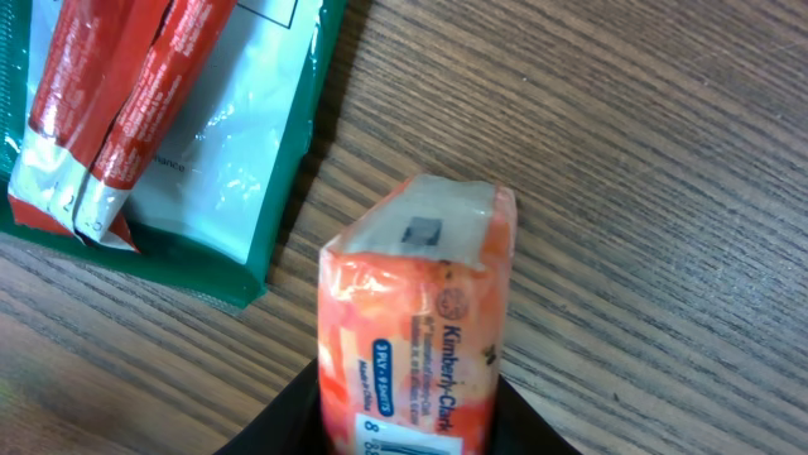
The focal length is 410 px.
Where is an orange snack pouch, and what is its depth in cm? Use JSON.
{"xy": [417, 264], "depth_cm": 5.5}
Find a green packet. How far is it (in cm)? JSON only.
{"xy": [203, 210], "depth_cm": 10.3}
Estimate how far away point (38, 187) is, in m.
0.090
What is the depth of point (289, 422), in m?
0.064
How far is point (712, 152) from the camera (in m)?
0.091
